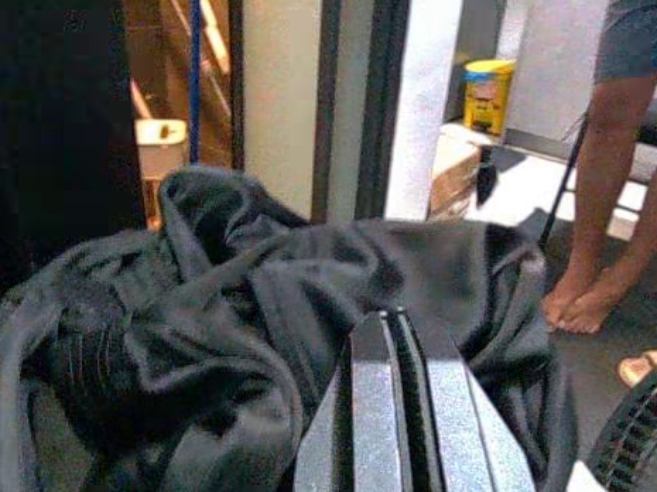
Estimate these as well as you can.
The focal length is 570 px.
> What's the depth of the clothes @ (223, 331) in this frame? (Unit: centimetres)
23.9 centimetres
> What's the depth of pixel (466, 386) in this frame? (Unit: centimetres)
8.3 centimetres
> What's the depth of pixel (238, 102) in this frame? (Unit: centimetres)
117.8 centimetres
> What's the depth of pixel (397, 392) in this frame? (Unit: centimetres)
8.1 centimetres
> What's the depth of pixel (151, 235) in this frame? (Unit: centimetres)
40.5 centimetres
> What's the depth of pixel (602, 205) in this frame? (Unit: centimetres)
122.5 centimetres
